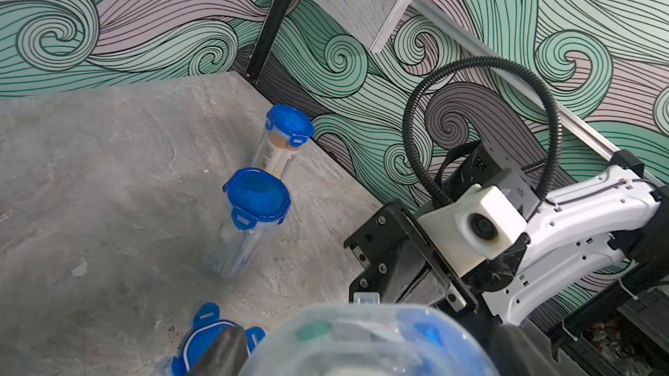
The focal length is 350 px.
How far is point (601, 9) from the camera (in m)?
0.674
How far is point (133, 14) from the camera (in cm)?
64.4
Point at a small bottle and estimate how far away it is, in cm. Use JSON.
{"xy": [258, 197], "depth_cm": 46.1}
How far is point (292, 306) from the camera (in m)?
0.538
